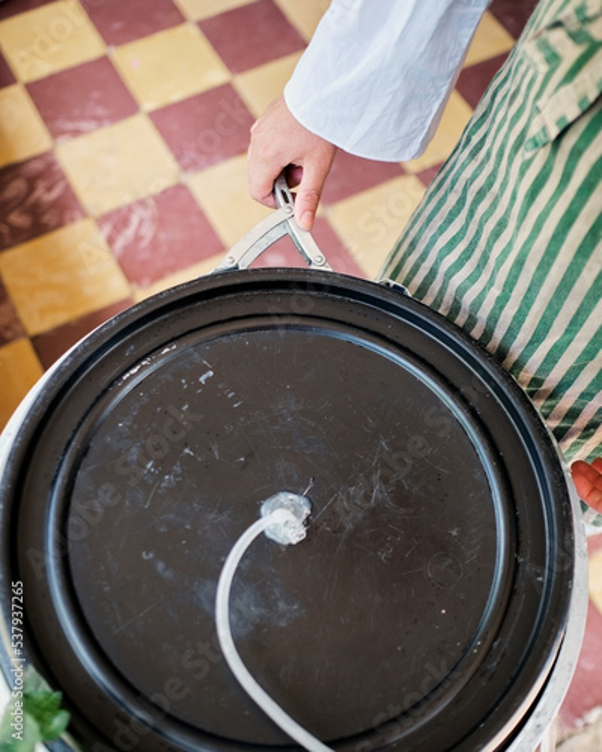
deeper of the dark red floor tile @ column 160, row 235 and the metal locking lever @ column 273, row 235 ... The dark red floor tile
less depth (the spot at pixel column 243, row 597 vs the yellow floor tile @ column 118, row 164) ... The spot at pixel column 243, row 597
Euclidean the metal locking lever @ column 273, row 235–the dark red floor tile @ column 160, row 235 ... 78 cm
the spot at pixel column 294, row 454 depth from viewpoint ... 109 cm
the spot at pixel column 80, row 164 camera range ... 202 cm
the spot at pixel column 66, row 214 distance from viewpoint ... 196 cm
